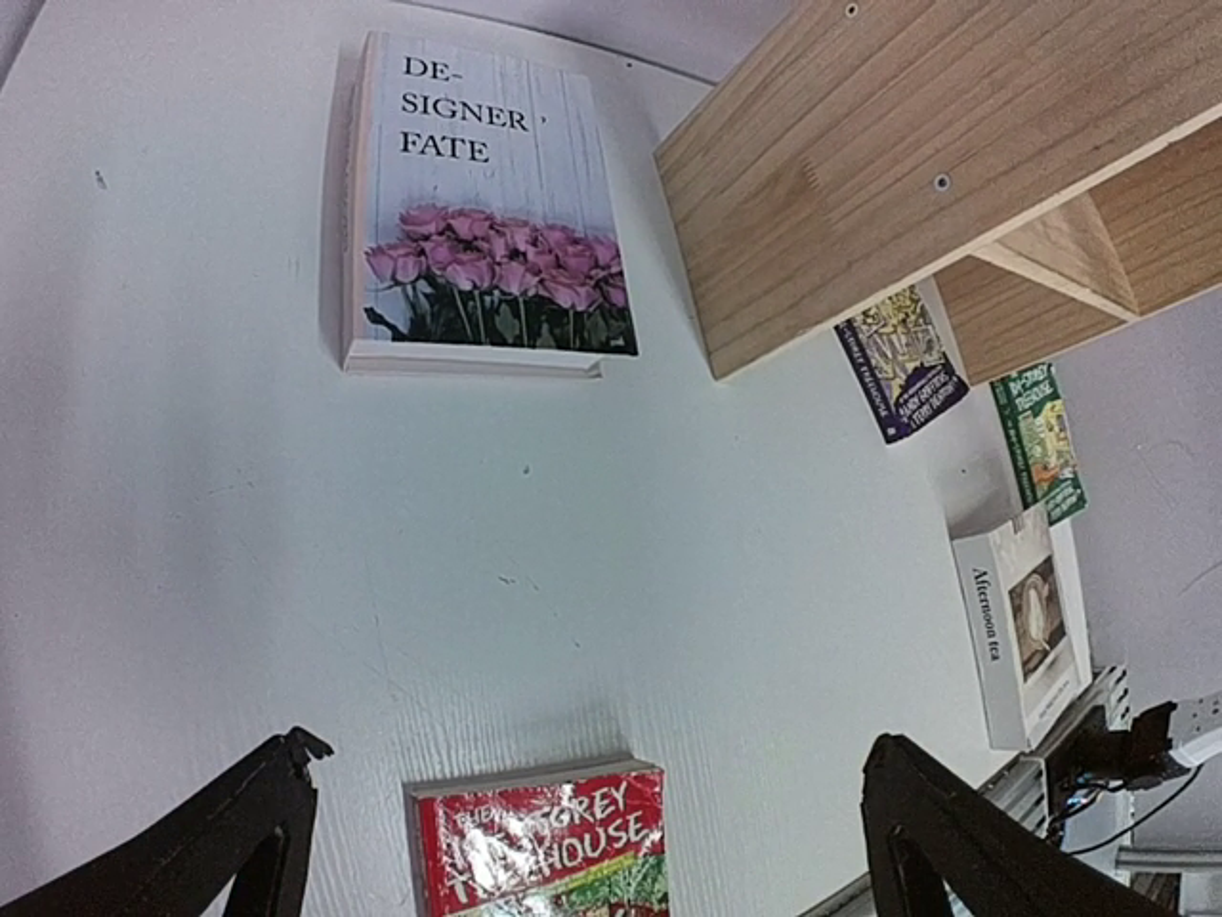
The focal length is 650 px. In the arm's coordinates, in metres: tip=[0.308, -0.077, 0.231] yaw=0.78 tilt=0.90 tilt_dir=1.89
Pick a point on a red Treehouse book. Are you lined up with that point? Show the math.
Red Treehouse book: pixel (566, 841)
Going straight down, the gripper lands at: (358, 697)
Gap right in the picture ≈ 0.103 m
Gap up in the picture ≈ -0.072 m
Picture right, in the arm's axes = (cos(yaw), sin(yaw)) = (cos(0.78), sin(0.78)) = (0.711, 0.703)
Picture up, in the arm's axes = (-sin(yaw), cos(yaw)) = (-0.703, 0.711)
Move = gap right * picture right + gap up * picture up = 0.103 * (0.711, 0.703) + (-0.072) * (-0.703, 0.711) = (0.124, 0.021) m
Goal = tip + move = (0.308, -0.077) + (0.124, 0.021) = (0.432, -0.056) m
Distance to move = sqrt(0.124^2 + 0.021^2) = 0.126 m
Lined up (within 0.02 m)? 0.126 >= 0.02, so no
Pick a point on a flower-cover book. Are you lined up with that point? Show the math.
Flower-cover book: pixel (485, 266)
Going straight down, the gripper lands at: (358, 697)
Gap right in the picture ≈ 0.036 m
Gap up in the picture ≈ 0.218 m
Picture right, in the arm's axes = (cos(yaw), sin(yaw)) = (cos(0.78), sin(0.78)) = (0.711, 0.703)
Picture up, in the arm's axes = (-sin(yaw), cos(yaw)) = (-0.703, 0.711)
Move = gap right * picture right + gap up * picture up = 0.036 * (0.711, 0.703) + 0.218 * (-0.703, 0.711) = (-0.128, 0.180) m
Goal = tip + move = (0.308, -0.077) + (-0.128, 0.180) = (0.180, 0.103) m
Distance to move = sqrt((-0.128)^2 + 0.180^2) = 0.221 m
Lined up (within 0.02 m)? 0.221 >= 0.02, so no
